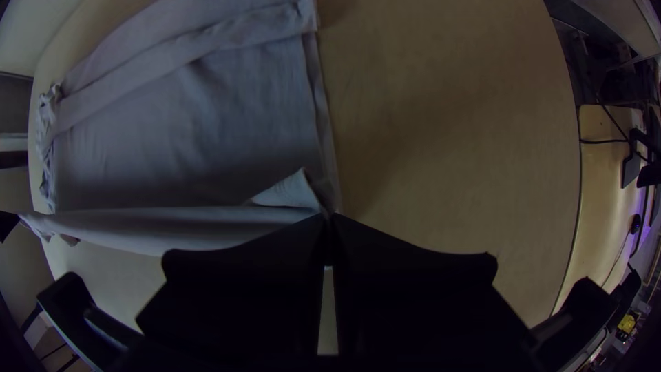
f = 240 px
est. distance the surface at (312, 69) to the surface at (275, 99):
3.7 cm
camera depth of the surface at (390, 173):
17.5 cm
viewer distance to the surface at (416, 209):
17.5 cm
